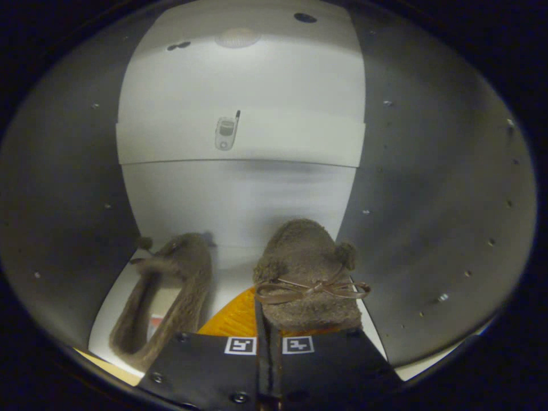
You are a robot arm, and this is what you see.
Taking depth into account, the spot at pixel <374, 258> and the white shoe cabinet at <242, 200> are 18.6cm apart.
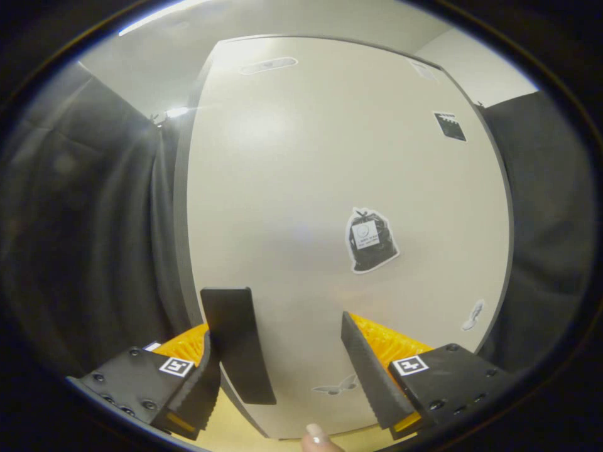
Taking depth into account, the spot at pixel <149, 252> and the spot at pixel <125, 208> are 22.4cm apart.
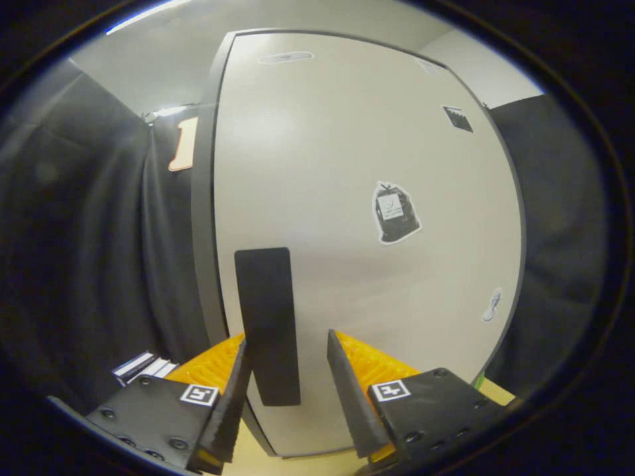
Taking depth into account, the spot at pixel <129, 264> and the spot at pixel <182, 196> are 36.7cm apart.
